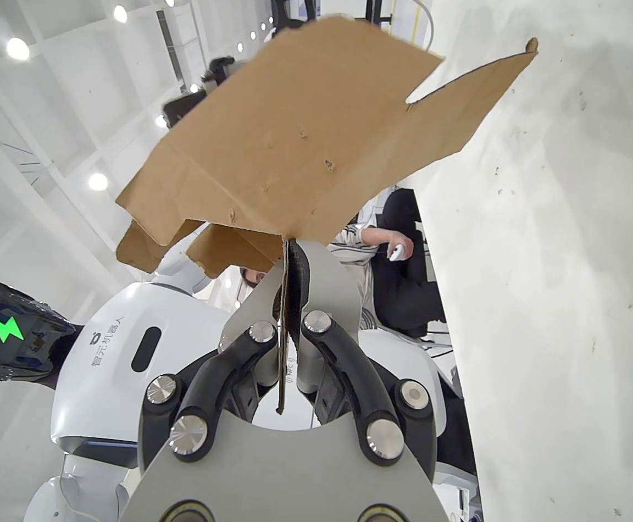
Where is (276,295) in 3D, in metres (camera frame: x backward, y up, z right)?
(-0.102, -0.013, -0.017)

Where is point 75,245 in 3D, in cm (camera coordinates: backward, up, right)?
(-242.5, 14.8, -243.1)

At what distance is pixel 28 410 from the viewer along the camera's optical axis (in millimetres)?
2152

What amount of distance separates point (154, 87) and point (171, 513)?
177.50 inches

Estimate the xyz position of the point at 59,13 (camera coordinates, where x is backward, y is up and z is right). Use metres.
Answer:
(-2.047, 2.411, -2.489)

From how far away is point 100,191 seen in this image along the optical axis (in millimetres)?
2797

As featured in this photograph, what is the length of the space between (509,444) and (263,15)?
6613 mm

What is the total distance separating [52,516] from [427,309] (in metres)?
1.029

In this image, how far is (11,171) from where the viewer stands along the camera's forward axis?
1.864 meters

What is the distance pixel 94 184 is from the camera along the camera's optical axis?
8.868 ft

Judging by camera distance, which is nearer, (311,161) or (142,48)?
(311,161)

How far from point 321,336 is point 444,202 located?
0.343 meters

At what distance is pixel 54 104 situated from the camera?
2218 mm

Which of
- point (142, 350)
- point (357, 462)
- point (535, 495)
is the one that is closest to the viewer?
point (357, 462)

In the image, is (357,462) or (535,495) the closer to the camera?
(357,462)

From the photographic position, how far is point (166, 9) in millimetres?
3090

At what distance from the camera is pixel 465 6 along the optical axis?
0.283 meters

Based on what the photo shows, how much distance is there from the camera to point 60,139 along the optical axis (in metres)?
2.335

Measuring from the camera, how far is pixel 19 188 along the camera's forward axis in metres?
1.934

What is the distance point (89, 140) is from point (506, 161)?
375.5cm

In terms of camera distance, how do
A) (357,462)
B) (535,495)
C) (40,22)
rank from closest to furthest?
(357,462) < (535,495) < (40,22)

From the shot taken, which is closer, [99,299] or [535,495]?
[535,495]

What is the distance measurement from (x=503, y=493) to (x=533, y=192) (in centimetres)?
22.9
